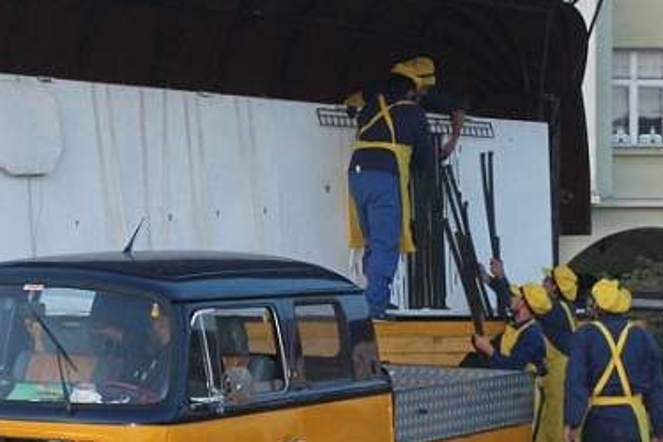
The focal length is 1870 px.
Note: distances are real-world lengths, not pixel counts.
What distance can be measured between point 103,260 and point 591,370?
11.1ft

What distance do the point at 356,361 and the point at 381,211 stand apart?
4.66m

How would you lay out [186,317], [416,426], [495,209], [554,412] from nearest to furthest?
[186,317], [416,426], [554,412], [495,209]

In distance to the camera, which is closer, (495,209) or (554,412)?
(554,412)

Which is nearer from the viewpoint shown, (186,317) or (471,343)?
(186,317)

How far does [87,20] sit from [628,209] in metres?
22.0

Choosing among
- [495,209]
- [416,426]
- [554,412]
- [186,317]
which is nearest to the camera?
[186,317]

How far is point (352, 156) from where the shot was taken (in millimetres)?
14775

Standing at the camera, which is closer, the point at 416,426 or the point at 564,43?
the point at 416,426

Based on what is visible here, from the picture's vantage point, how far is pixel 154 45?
14.2 m

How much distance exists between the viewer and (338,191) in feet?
48.9

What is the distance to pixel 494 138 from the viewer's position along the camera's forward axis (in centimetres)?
1627

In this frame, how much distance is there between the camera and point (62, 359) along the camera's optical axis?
8.33m

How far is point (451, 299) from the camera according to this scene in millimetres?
15534

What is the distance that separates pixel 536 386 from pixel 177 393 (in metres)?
4.83

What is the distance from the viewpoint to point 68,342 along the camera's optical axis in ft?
27.8

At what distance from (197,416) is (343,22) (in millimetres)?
7874

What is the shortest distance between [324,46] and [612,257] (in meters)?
21.8

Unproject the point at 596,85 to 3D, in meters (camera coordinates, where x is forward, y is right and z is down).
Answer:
(34.19, 4.86, -2.48)

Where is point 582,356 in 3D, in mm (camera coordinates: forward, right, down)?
(11052, 1495, 804)

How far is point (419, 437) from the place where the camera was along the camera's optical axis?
10121mm

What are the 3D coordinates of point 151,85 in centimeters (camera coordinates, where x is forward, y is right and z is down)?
(1396, -133, -100)

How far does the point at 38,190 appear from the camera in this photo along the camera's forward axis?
12.6 m
